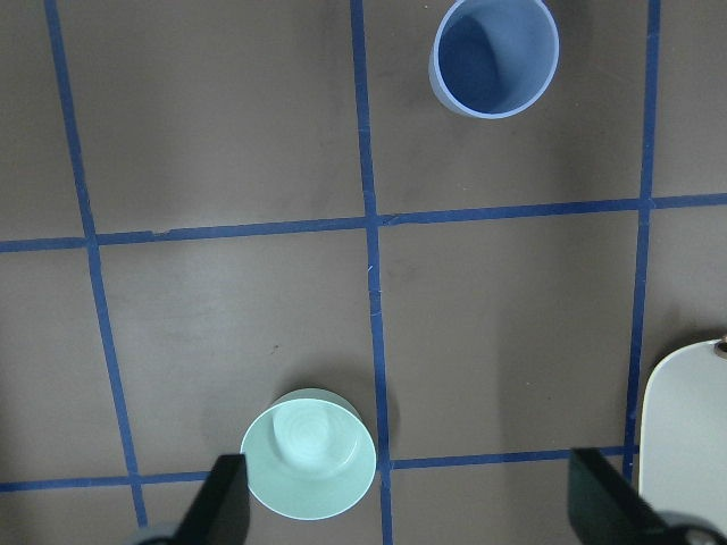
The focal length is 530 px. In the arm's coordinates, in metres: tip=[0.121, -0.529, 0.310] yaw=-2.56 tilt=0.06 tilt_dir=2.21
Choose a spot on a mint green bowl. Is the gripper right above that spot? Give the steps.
Mint green bowl: at (309, 451)
Spot straight below the gripper: (378, 278)
Error right in the picture ~ -0.069 m
Error up in the picture ~ -0.168 m
Picture right, in the arm's axes = (cos(yaw), sin(yaw)) = (cos(-2.56), sin(-2.56)) = (-0.836, -0.549)
Picture up, in the arm's axes = (-sin(yaw), cos(yaw)) = (0.549, -0.836)
Move = error right * picture right + error up * picture up = -0.069 * (-0.836, -0.549) + (-0.168) * (0.549, -0.836) = (-0.035, 0.178) m
Goal = tip + move = (0.121, -0.529) + (-0.035, 0.178) = (0.086, -0.351) m
Distance to move = sqrt((-0.035)**2 + 0.178**2) = 0.181 m
Lined up (within 0.02 m)? 0.181 >= 0.02, so no
